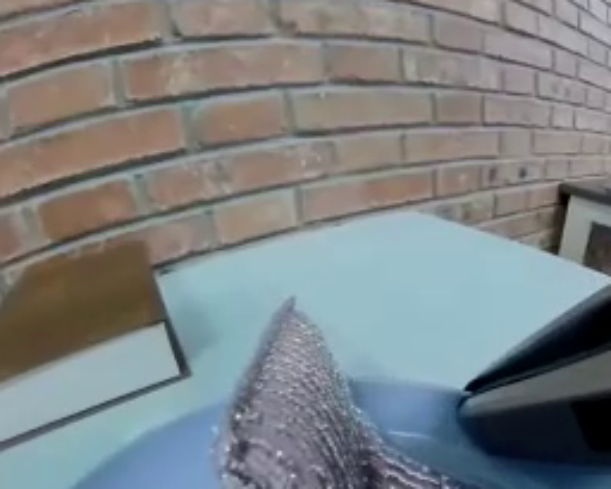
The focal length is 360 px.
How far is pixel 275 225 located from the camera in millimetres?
475

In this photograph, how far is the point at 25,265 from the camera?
1.119ft

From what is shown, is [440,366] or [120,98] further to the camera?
[120,98]

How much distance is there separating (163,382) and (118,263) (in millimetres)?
154

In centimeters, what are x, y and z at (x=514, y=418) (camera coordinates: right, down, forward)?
(6.8, 5.3, 9.5)

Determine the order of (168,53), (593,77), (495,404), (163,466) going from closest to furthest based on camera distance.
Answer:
(495,404)
(163,466)
(168,53)
(593,77)

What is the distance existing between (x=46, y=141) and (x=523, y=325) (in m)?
0.463

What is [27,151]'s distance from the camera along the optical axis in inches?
12.81

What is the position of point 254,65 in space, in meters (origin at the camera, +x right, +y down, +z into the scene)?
(-0.059, -0.208, 0.420)

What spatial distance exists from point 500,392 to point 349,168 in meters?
0.431

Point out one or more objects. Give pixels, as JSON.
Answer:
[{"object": "mesh scrubber", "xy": [306, 454]}]

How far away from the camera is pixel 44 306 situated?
0.261 m

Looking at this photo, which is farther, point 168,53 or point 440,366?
point 168,53

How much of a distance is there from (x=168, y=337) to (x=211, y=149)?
26.3 centimetres

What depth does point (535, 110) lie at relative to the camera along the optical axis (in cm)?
68.1

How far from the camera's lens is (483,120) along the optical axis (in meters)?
0.613

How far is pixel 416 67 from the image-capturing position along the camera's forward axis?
0.524 m

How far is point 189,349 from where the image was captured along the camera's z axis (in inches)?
10.05
